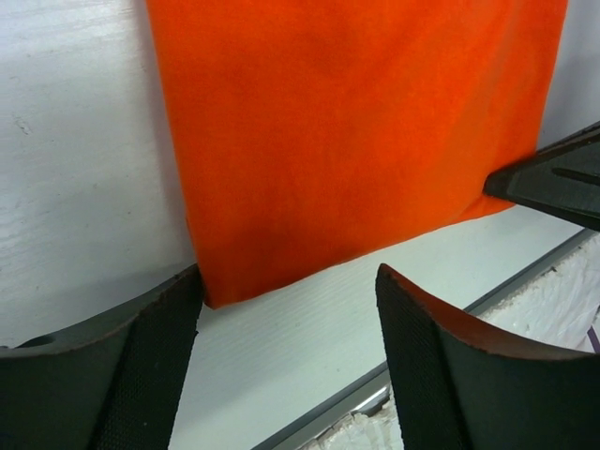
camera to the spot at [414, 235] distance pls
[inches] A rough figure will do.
8 inches
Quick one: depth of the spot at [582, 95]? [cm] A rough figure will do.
25 centimetres
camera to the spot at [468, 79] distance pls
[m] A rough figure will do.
0.17 metres
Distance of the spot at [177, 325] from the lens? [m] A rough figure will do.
0.12 metres
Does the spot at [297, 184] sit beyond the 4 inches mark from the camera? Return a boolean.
true
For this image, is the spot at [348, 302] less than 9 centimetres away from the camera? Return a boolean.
false
